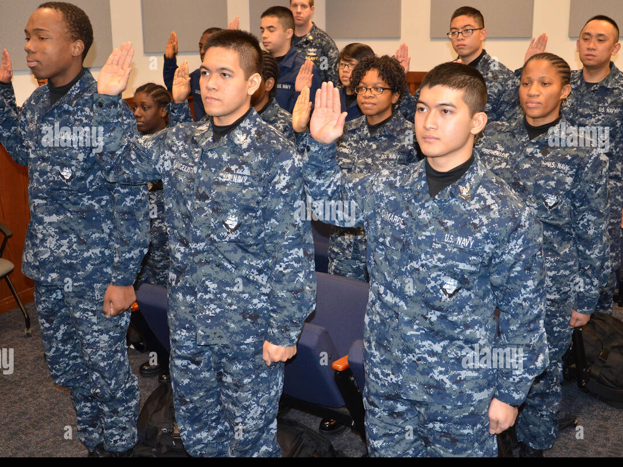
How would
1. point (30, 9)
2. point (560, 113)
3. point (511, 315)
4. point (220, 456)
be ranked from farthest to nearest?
point (30, 9)
point (560, 113)
point (220, 456)
point (511, 315)

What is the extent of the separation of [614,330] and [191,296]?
259 centimetres

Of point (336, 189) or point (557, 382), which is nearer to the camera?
point (336, 189)

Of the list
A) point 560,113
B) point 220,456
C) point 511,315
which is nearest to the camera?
point 511,315

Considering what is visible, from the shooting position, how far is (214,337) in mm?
2323

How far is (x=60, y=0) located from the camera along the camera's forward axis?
518cm

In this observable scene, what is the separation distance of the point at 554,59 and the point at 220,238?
1708 mm

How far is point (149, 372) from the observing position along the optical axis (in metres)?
3.97

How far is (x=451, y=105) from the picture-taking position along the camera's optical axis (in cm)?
200

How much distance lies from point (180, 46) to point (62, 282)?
4155 mm

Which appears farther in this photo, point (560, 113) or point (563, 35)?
point (563, 35)

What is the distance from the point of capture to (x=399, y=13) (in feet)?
25.9

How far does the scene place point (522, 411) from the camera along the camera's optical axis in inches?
121

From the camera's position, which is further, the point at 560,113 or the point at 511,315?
the point at 560,113

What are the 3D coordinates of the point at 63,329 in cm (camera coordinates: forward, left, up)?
(294, 108, -42)

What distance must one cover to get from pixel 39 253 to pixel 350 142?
67.8 inches

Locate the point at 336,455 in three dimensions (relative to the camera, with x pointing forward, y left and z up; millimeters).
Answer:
(3020, -112, -1008)

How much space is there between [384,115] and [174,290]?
1.71 metres

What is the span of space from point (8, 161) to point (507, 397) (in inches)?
167

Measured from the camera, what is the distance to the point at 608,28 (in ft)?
13.6

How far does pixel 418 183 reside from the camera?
204 centimetres

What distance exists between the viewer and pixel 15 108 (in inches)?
131

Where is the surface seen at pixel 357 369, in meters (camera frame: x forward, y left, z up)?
(2.51, -0.17, -0.51)
